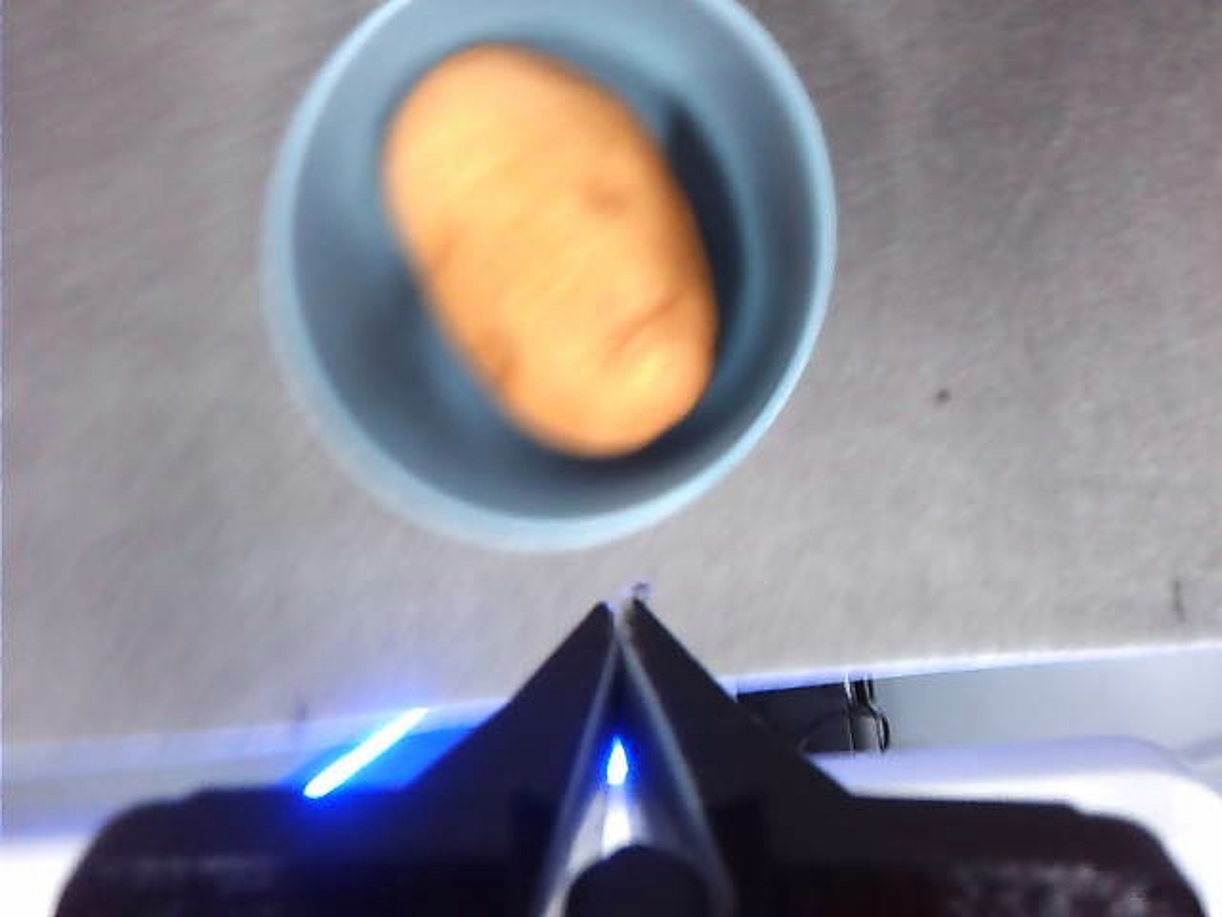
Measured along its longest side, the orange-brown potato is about 9.4 centimetres.
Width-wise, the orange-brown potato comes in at 6.1 centimetres.
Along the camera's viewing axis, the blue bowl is 19.4 centimetres out.
